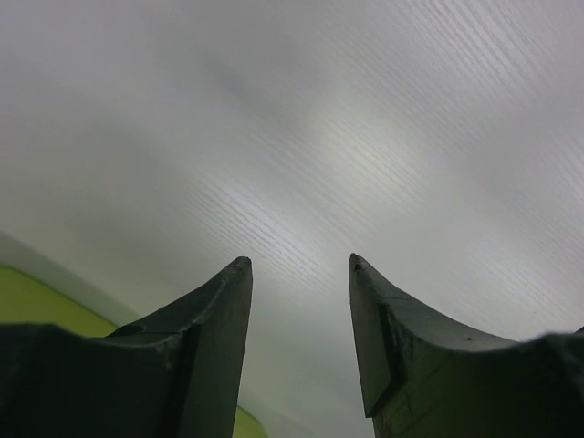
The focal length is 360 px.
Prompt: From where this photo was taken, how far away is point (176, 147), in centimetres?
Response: about 22.3 centimetres

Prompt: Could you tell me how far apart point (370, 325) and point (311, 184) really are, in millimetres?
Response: about 146 millimetres

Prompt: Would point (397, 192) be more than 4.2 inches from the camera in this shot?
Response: yes

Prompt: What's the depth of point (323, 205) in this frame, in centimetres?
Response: about 24.3 centimetres

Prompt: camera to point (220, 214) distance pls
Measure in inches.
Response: about 9.6 inches

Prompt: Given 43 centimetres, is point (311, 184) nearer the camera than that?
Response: yes

